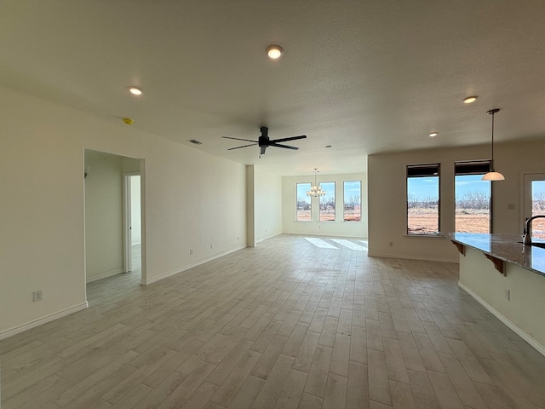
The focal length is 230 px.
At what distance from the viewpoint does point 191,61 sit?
210 centimetres

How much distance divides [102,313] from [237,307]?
1786mm

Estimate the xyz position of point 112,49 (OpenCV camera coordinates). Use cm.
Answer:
(-135, -130, 193)

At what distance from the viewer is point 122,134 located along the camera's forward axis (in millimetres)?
3723

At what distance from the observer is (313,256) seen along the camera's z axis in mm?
6324

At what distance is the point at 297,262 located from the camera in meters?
5.64

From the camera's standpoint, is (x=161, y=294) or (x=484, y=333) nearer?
(x=484, y=333)

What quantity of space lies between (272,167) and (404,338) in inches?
259

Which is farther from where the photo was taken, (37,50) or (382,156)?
(382,156)

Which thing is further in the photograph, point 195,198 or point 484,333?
point 195,198

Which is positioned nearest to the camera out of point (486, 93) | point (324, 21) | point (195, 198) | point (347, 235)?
point (324, 21)

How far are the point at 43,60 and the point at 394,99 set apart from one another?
3.71 m

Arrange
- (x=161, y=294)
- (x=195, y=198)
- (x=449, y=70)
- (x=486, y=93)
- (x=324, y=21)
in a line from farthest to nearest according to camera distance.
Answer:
(x=195, y=198), (x=161, y=294), (x=486, y=93), (x=449, y=70), (x=324, y=21)

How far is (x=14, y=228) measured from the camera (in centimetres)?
258

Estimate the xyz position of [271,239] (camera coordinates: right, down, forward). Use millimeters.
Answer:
(-52, 1403, 9328)

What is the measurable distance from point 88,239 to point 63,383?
3127 mm

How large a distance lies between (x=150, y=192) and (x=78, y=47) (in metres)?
2.63

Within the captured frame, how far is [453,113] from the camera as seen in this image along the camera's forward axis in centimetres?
339

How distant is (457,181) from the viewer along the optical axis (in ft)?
18.4

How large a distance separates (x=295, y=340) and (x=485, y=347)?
6.18ft

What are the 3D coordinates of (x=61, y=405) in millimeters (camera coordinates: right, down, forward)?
(-1527, 1453, 1661)

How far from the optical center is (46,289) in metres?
2.82

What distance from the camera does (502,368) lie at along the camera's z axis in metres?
1.99
